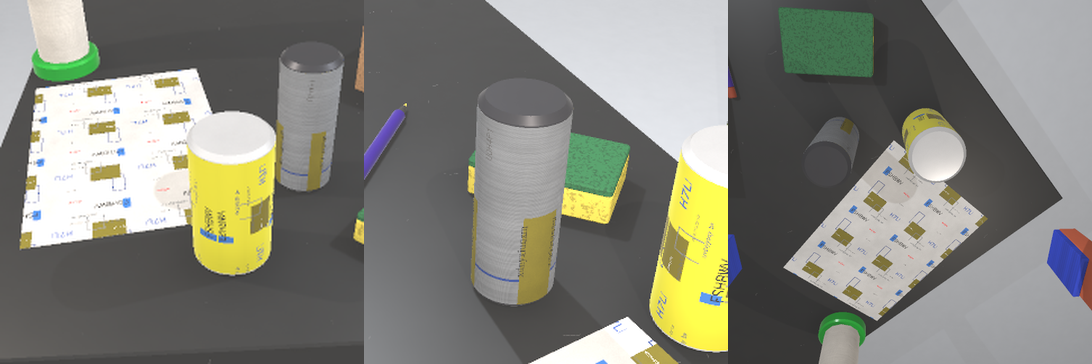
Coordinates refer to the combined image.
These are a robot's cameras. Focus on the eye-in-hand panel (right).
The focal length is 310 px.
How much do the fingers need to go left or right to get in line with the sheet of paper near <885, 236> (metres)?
Left: 0.019 m
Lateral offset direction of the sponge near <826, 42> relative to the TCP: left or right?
Left
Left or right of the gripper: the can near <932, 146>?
Right
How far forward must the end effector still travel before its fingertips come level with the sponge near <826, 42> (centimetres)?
Approximately 32.6 cm
